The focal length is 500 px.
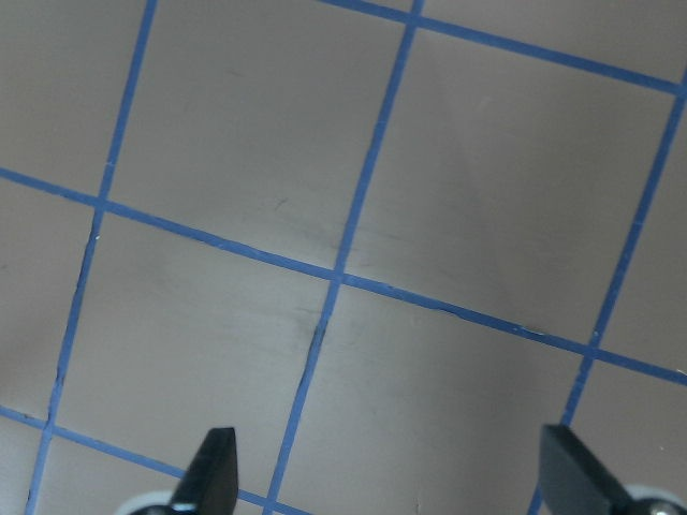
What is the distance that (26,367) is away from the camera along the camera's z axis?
0.51 m

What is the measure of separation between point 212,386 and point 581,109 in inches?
16.87

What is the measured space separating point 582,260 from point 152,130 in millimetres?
416

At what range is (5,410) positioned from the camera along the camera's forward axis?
51.6 centimetres

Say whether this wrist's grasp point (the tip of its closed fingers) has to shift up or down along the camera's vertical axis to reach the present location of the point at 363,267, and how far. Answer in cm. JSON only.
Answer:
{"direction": "up", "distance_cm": 4.8}

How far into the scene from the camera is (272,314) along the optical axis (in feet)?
1.57

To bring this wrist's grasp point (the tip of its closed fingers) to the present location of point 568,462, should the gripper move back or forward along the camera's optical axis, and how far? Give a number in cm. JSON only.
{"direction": "back", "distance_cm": 3.4}

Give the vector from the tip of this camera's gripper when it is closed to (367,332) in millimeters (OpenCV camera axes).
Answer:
(7, 13, 309)

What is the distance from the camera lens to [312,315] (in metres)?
0.47

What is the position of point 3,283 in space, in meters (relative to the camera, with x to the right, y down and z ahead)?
(-0.351, 0.028, 0.504)

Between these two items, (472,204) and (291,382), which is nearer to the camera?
(472,204)

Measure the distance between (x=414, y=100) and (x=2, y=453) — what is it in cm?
55.4

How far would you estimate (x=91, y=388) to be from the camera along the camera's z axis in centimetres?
50.3

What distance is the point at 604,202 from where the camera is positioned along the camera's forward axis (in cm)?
43.9

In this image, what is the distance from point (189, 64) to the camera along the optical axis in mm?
466

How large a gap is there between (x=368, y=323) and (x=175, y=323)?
190 millimetres

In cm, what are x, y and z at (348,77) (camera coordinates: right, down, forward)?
(0.0, -16.3, 45.2)

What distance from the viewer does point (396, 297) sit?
0.46 meters

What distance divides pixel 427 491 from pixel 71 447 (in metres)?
0.36

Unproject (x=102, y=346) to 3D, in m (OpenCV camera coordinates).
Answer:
(-0.247, 0.090, 0.498)

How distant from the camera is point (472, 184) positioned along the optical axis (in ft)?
1.47

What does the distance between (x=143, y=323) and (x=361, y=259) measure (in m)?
0.23

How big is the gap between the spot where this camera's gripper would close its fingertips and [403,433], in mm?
335

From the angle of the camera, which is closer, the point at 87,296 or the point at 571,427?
the point at 571,427
